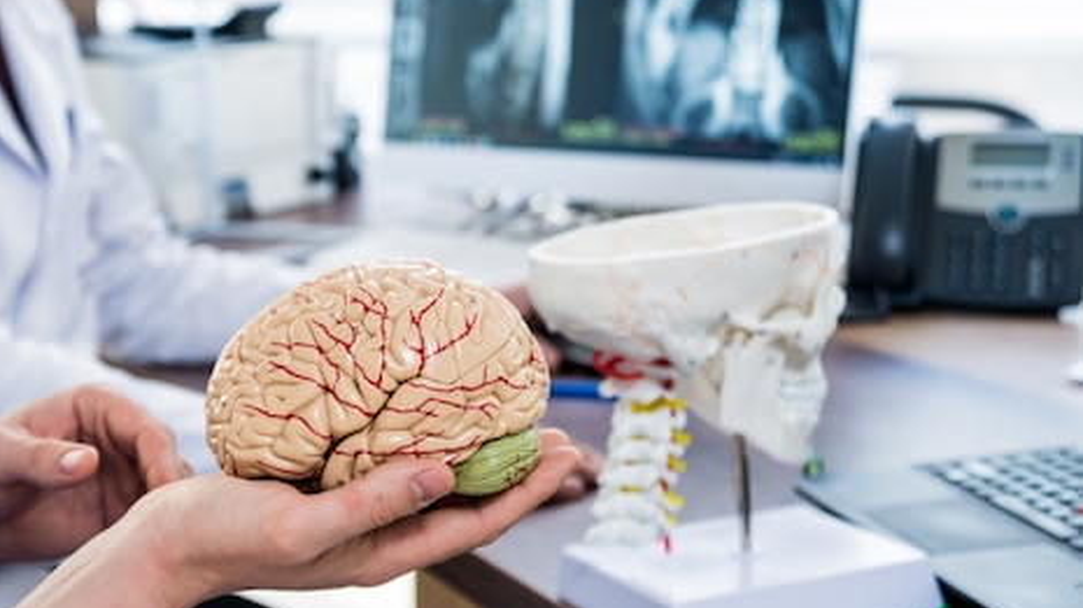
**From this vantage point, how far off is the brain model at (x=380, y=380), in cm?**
127.0 centimeters

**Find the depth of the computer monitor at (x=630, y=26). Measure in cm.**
226.9 centimeters

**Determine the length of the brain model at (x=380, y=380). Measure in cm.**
18.3 centimeters

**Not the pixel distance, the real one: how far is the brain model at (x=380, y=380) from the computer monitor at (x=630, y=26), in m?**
1.079 meters

